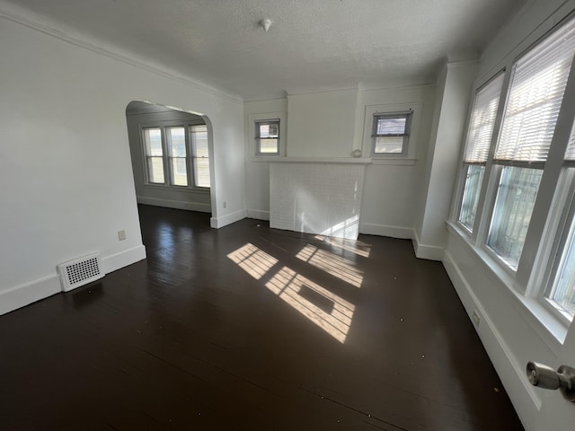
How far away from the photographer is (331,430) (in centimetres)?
119

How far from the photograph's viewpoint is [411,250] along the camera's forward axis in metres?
3.54

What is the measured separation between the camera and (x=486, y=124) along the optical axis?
2.24 m

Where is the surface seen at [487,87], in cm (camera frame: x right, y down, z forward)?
(197, -126, 229)

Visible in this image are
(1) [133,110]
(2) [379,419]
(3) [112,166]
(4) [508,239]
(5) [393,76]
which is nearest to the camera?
(2) [379,419]

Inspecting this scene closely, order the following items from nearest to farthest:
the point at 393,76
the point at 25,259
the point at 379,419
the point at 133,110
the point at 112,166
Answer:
1. the point at 379,419
2. the point at 25,259
3. the point at 112,166
4. the point at 393,76
5. the point at 133,110

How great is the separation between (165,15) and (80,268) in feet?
8.49

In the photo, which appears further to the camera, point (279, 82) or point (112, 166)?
point (279, 82)

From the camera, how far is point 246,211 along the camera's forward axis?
5.27 metres

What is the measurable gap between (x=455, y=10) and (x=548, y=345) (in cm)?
240

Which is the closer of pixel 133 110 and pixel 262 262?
pixel 262 262

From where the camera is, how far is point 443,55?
2.70 m

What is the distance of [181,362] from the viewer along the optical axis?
157 centimetres

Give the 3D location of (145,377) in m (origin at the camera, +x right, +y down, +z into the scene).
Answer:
(-0.89, 1.02, 1.46)

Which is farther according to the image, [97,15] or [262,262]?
[262,262]

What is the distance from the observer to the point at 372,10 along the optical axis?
1892 millimetres

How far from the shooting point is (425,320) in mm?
2033

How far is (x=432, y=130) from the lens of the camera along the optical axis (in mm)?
3279

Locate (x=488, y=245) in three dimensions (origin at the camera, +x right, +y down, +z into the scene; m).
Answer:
(1.74, 0.26, 2.02)

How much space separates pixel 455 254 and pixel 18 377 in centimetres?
387

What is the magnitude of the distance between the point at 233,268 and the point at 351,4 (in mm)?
2816

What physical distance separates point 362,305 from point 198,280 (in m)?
1.77

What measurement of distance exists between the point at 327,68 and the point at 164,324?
11.5ft
